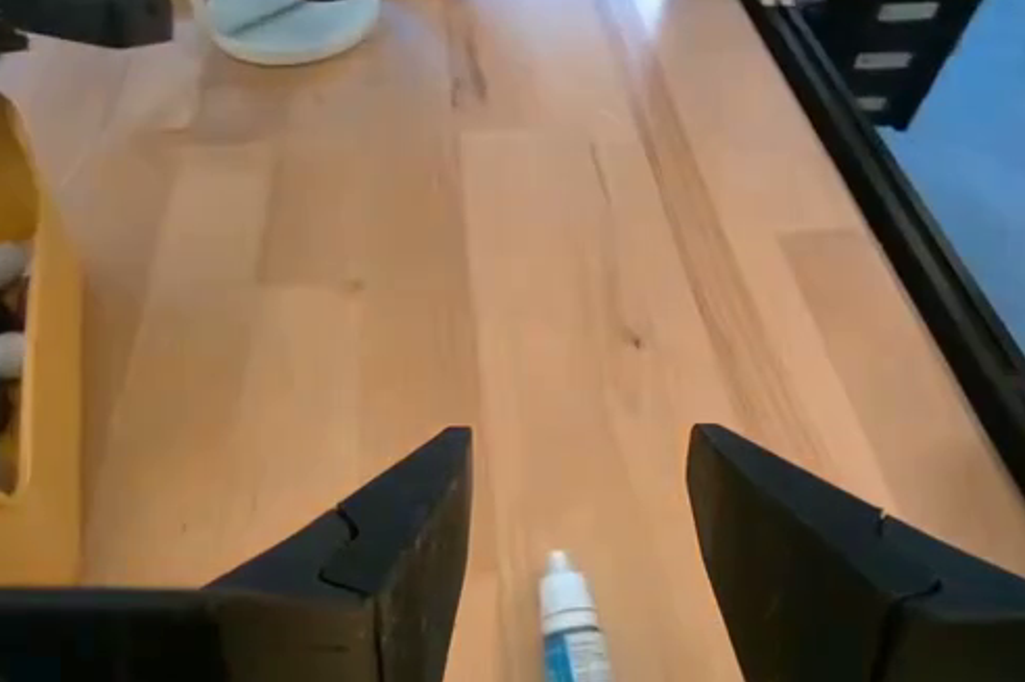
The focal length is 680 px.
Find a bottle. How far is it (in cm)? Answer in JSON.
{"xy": [570, 635], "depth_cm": 20.2}
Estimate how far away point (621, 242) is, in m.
0.319
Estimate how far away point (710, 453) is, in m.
0.092
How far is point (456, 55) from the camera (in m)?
0.408
